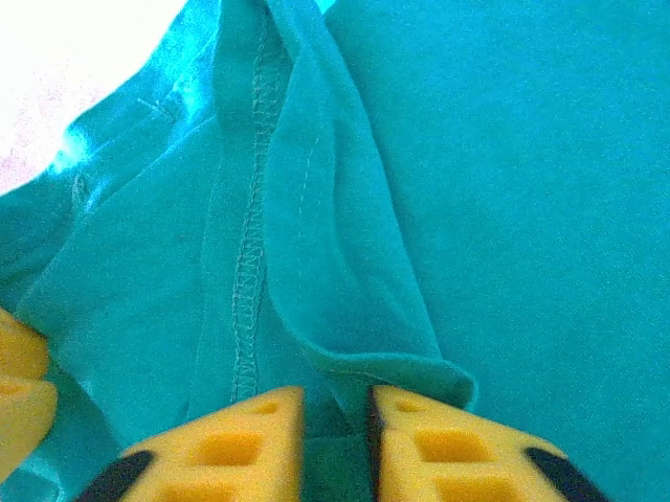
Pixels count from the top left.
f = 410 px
Estimate the real-world distance between point [211, 24] and point [144, 191]. In cm, please. Round it. Digits only. 5
Taking depth into account, what's the distance between point [646, 311] and point [117, 155]? In cm, please. Round it. Digits only. 14
camera to point [105, 140] longer than camera to point [473, 68]? Yes or no? Yes
Say whether point [665, 154] is located less than 20 centimeters from the camera that shot this. Yes or no? Yes
Depth to point [144, 191], please. In cm, please. Round it. Digits only. 11
How far into the scene is point [211, 24], counting from the camera? In cm, please. Round it. Digits only. 12
Which has the larger depth value, point [646, 311] or point [117, 155]? point [117, 155]
